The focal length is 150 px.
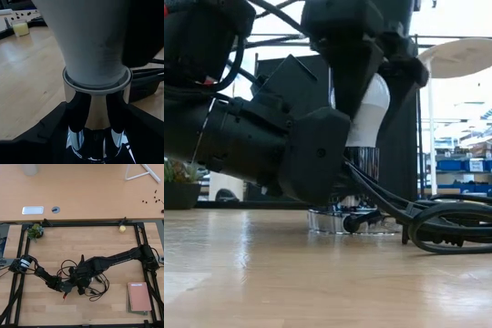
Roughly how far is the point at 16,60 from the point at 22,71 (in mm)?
59

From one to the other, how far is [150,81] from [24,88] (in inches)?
6.78

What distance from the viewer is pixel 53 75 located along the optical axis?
244 mm

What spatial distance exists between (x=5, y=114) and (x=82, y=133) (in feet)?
0.409

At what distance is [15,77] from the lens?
252 mm

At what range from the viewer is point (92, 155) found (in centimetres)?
10.0

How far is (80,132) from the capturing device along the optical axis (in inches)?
3.70

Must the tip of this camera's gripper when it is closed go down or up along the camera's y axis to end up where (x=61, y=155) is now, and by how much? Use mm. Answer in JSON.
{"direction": "down", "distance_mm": 19}

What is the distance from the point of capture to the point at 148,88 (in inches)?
6.72

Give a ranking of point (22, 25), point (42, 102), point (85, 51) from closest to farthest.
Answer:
point (85, 51)
point (42, 102)
point (22, 25)

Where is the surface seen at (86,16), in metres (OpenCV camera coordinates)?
(0.001, -0.022, 0.050)

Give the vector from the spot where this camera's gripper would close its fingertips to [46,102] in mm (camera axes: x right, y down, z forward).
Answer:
(-55, 6, 79)

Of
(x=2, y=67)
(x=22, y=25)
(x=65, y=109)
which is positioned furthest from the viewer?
(x=22, y=25)

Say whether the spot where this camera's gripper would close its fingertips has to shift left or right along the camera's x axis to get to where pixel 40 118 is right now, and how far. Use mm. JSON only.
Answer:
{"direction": "left", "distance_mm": 57}

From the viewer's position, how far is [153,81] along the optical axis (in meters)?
0.168

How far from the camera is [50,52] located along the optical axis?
33.0 cm

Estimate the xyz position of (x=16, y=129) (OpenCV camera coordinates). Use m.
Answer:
(-0.069, 0.051, 0.156)

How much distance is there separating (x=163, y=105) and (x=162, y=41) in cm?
13.4

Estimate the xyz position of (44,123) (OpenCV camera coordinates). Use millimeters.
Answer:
(-18, 20, 73)

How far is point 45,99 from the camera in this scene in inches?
7.58

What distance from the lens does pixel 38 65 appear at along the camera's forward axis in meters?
0.280

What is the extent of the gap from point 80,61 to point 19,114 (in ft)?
0.455

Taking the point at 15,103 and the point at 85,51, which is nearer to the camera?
the point at 85,51

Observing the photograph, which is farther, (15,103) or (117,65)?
(15,103)

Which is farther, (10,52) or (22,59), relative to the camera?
(10,52)

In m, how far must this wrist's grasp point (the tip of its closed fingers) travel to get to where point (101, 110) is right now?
0.028

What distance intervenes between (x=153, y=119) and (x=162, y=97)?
116 mm
